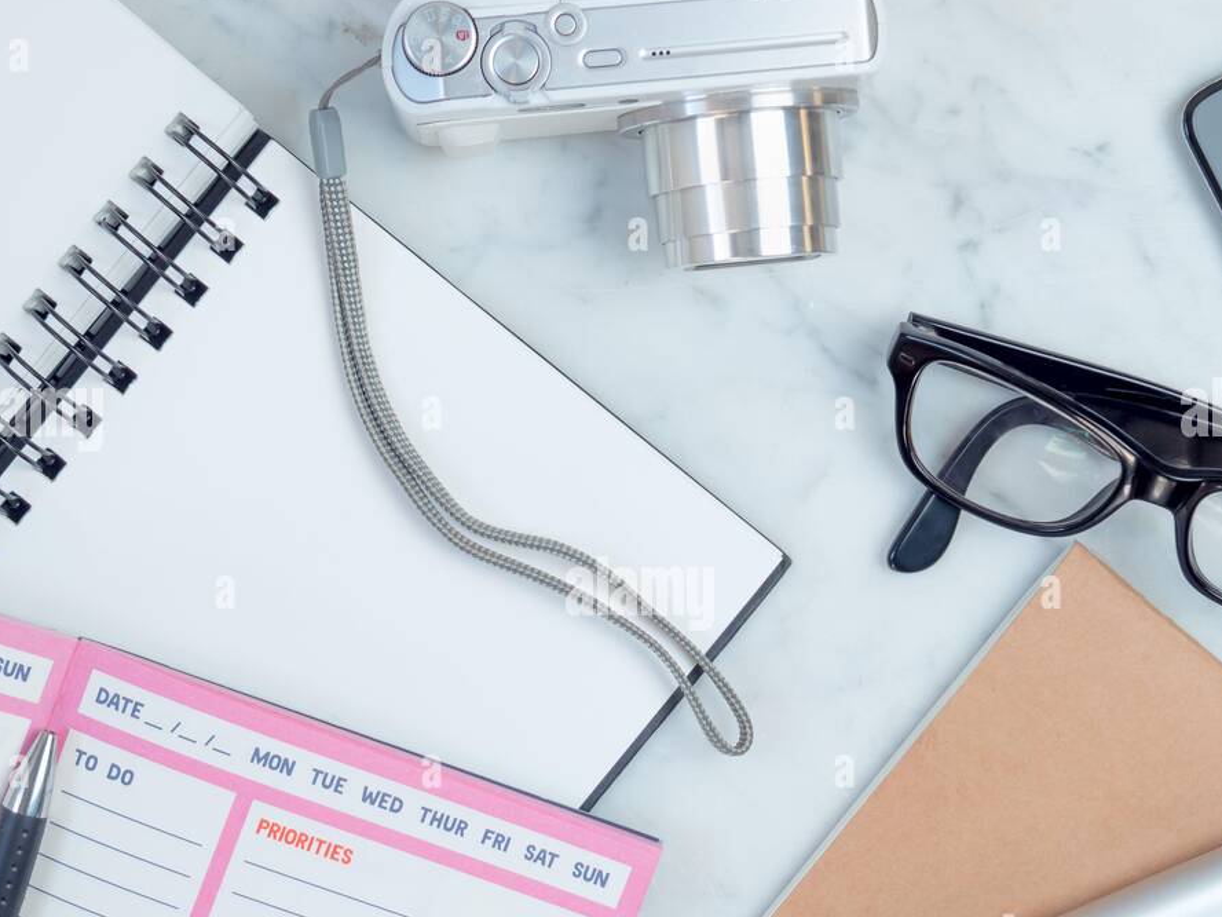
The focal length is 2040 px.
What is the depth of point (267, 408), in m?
0.460
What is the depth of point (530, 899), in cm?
45.8
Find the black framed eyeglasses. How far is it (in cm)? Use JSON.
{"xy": [1163, 460], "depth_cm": 46.3}
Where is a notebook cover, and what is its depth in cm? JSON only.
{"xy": [1023, 806], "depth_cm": 47.4}
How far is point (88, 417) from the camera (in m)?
0.455
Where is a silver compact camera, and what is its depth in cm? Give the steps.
Position in the image: (659, 84)
Edges: (384, 48), (853, 109)
Apparent size = √((853 - 384)² + (109 - 48)²) = 473 px
True size ≈ 9.8 cm
Depth = focal length · true size / apparent size = 2040 · 9.8 / 473 = 42.3 cm
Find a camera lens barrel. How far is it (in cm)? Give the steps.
Position in the image: (745, 174)
Edges: (647, 186), (837, 160)
Apparent size = √((837 - 647)² + (186 - 160)²) = 192 px
True size ≈ 4.1 cm
Depth = focal length · true size / apparent size = 2040 · 4.1 / 192 = 43.6 cm
